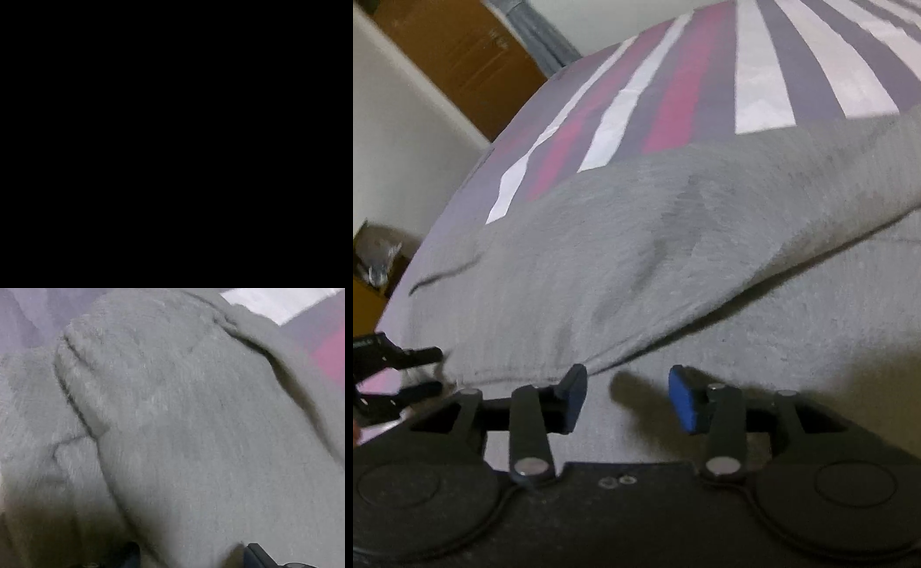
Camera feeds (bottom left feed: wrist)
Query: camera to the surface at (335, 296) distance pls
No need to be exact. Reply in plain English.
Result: Estimated at 39 centimetres.
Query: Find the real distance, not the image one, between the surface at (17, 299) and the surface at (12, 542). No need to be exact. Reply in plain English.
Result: approx 11 centimetres
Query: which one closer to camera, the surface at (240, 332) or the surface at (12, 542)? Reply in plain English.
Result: The surface at (12, 542) sits closer.
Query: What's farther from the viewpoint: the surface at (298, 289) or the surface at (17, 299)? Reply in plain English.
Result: The surface at (298, 289).
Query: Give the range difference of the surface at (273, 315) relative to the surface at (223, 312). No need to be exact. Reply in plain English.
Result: About 5 centimetres further away.
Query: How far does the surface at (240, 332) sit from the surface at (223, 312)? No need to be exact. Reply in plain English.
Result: Estimated: 2 centimetres.
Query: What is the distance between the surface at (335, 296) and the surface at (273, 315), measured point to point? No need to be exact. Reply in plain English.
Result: It comes to 20 centimetres.
